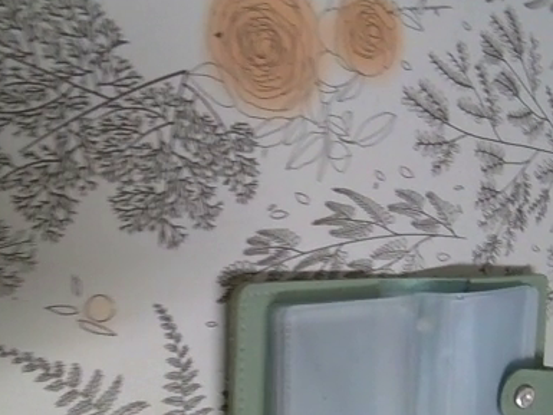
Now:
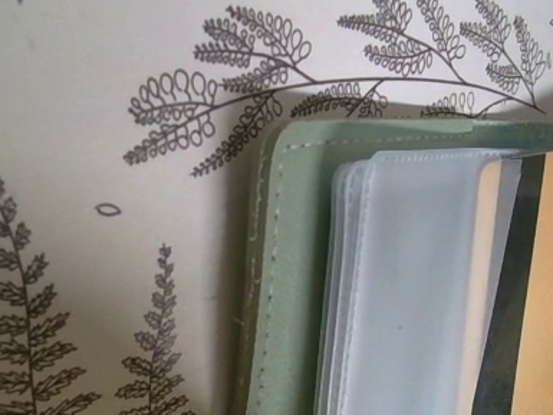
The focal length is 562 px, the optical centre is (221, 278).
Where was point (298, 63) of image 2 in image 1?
[294, 246]
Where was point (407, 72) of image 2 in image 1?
[357, 237]
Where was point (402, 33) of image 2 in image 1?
[351, 219]
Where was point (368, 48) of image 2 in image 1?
[331, 231]
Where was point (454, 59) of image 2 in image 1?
[387, 224]
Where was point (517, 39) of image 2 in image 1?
[431, 203]
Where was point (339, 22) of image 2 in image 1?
[313, 223]
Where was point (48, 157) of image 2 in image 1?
[187, 305]
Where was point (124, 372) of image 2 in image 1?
[222, 397]
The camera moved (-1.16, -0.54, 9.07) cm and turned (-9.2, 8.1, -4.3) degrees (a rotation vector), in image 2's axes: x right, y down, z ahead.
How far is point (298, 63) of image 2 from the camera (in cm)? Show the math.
Same point in image 1: (294, 246)
Lens distortion: small
With the camera's turn undone = (294, 246) rotated by (9.2, -8.1, 4.3) degrees = (220, 157)
Disparity in y = 157 − 63 = 94 px
Pixels from centre = 157 − 278 = -121 px
Depth = (focal length × move down − pixels from centre × move ahead) ÷ disparity = (562 × (-0.54) − (-121) × 9.07) ÷ 94 = (-303.48 − (-1097.47)) ÷ 94 = 793.99 ÷ 94 = 8.4 cm
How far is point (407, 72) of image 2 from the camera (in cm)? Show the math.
Same point in image 1: (357, 237)
Lens distortion: small
With the camera's turn undone = (357, 237) rotated by (9.2, -8.1, 4.3) degrees = (283, 154)
Disparity in x = 283 − 407 = -124 px
Pixels from centre = 283 − 221 = 62 px
Depth = (focal length × move right − pixels from centre × move ahead) ÷ disparity = (562 × (-1.16) − 62 × 9.07) ÷ (-124) = (-651.92 − 562.34) ÷ (-124) = -1214.26 ÷ (-124) = 9.8 cm
